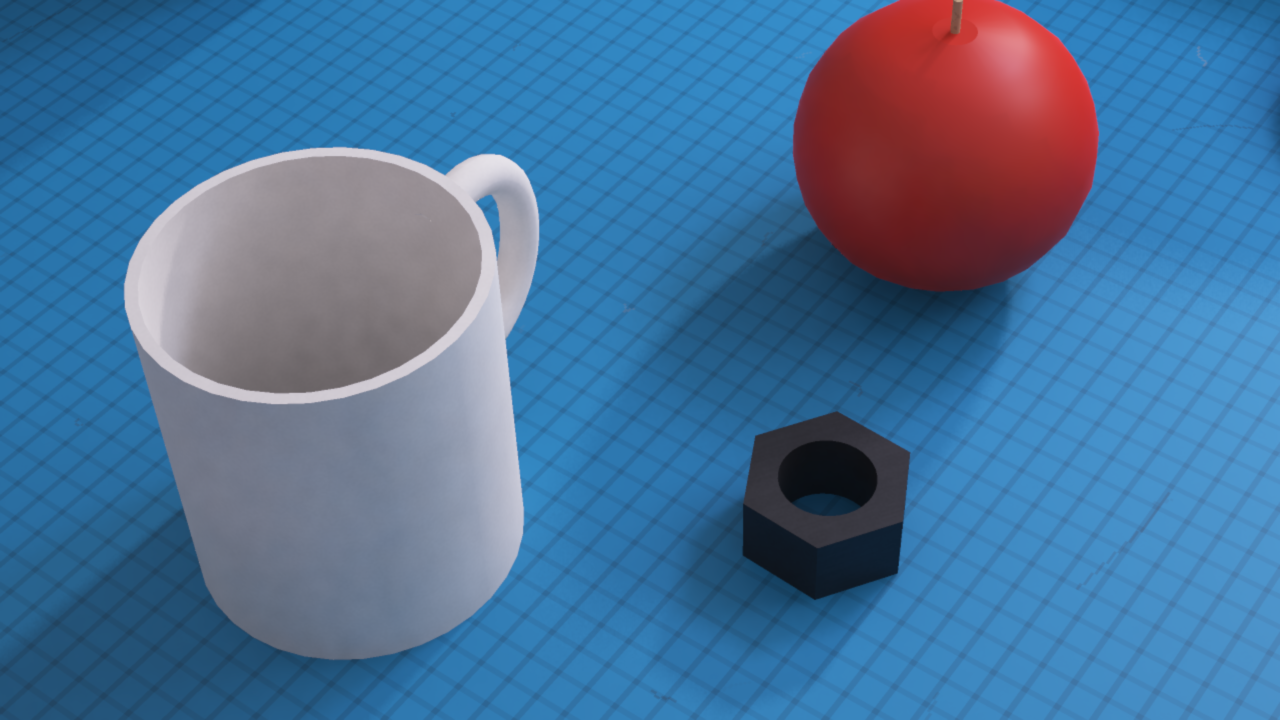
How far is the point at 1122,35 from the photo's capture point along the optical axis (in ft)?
2.164

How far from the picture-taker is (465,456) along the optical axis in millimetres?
473

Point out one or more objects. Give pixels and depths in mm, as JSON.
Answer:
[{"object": "mug", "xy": [361, 466], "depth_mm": 453}]

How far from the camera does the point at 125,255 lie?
23.71 inches

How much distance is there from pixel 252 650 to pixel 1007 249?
217mm

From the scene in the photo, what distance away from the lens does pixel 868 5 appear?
26.54 inches

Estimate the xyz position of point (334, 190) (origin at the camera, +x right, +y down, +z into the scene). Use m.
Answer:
(-0.073, -0.040, 0.498)

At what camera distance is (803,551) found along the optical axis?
0.499 metres

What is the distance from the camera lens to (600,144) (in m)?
0.630

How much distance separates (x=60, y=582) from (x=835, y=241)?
0.719 ft

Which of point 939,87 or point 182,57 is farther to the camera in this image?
point 182,57

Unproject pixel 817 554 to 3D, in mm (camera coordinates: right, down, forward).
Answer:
(42, 46, 496)

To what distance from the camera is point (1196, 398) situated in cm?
55.2

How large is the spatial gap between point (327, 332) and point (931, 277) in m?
0.158

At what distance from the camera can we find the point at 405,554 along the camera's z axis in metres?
0.478

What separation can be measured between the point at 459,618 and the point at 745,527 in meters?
0.073

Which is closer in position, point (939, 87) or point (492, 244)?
point (492, 244)

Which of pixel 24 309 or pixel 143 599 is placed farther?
pixel 24 309
